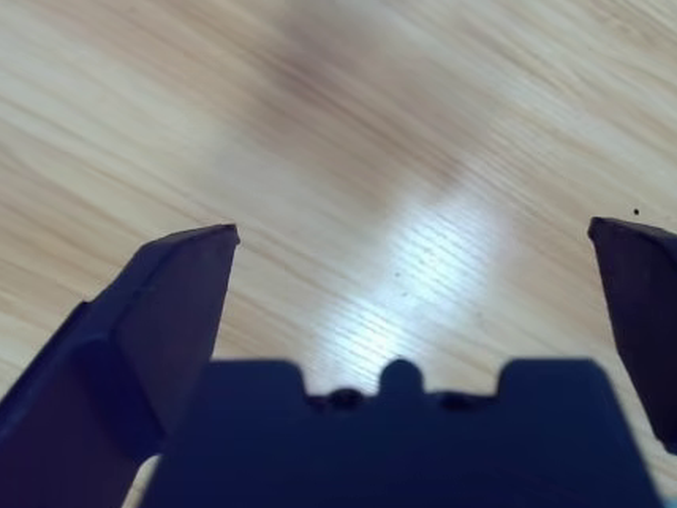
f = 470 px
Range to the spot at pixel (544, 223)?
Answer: Around 9.3 inches.
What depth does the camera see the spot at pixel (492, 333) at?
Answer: Estimated at 9.9 inches.
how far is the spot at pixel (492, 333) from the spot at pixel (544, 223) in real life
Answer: Around 2.6 inches.
